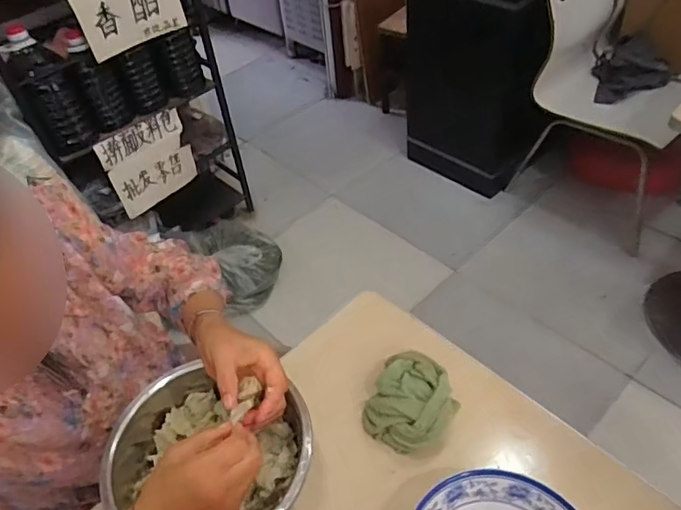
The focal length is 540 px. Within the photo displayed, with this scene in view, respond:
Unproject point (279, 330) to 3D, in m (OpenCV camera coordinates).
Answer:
(-0.266, 0.330, 2.364)

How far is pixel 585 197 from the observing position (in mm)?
1760

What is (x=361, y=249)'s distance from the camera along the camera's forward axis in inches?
91.67

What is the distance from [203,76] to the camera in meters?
1.68

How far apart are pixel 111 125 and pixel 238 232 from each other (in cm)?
52.6

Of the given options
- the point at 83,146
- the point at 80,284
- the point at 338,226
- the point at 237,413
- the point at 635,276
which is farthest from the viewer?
the point at 338,226

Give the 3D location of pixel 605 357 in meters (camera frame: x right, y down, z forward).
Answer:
(0.761, 0.295, 1.578)

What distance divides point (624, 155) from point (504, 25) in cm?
53.2

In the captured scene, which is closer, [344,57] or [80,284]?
[80,284]

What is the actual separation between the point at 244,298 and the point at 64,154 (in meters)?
0.68

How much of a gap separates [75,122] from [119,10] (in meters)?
0.35

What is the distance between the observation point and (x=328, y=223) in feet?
7.54

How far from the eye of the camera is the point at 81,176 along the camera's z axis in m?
1.59

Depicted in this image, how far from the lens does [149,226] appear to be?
186.7 cm

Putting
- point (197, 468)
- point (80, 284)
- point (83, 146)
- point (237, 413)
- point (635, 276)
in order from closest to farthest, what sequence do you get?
point (197, 468) → point (237, 413) → point (80, 284) → point (83, 146) → point (635, 276)

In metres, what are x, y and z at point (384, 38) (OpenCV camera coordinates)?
(0.169, -0.840, 2.098)

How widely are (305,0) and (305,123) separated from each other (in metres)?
0.56

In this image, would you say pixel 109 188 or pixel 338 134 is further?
pixel 338 134

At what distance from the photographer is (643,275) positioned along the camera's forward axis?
5.588 ft

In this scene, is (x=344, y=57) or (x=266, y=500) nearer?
(x=266, y=500)

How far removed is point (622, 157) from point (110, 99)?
1.47 m

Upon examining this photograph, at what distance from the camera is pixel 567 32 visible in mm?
1602

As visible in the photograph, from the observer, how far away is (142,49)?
1.49 m
